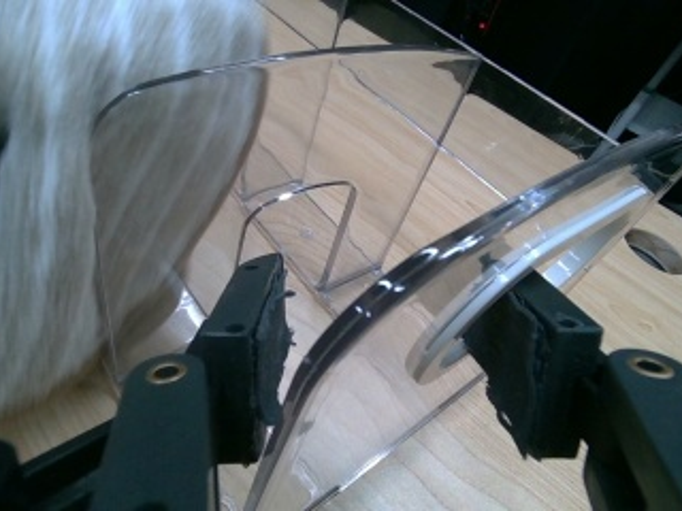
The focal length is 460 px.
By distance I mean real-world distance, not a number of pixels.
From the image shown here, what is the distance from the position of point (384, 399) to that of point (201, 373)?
152 millimetres

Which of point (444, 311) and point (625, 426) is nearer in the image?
point (625, 426)

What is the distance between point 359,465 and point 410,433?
28mm

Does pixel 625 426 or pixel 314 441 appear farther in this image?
pixel 314 441

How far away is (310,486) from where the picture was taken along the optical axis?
0.17m

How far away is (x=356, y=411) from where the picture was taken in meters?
0.20

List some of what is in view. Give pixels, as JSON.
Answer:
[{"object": "clear acrylic three-compartment box", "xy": [335, 160]}]

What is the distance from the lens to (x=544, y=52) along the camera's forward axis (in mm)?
1566

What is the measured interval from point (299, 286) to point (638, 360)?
183 mm

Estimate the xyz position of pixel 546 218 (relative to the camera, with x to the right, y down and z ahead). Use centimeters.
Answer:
(3.6, -0.6, 8.1)

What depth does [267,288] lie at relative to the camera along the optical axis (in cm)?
8.9

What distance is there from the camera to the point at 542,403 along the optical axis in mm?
76

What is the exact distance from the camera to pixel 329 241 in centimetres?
26.9

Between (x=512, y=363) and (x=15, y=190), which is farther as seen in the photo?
(x=15, y=190)

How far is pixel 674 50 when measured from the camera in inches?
59.92

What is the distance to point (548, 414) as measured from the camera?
0.08 meters

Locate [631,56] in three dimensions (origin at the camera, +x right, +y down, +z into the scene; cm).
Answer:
(97.0, -66.5, 153.9)

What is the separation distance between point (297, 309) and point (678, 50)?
1849 millimetres
